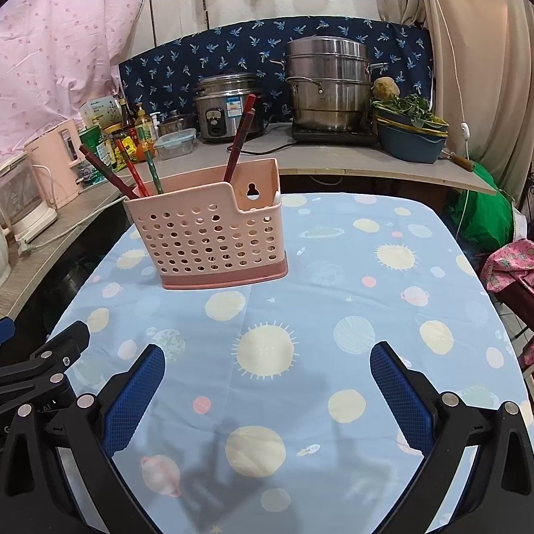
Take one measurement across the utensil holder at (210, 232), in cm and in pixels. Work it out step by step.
Actual size ≈ 16.1 cm
Opposite edges: (198, 169), (219, 287)
Size in the image = √((219 - 198)² + (287 - 169)²) = 120 px
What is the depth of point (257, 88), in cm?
74.1
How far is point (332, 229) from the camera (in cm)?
42.1
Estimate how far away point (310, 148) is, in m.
0.693
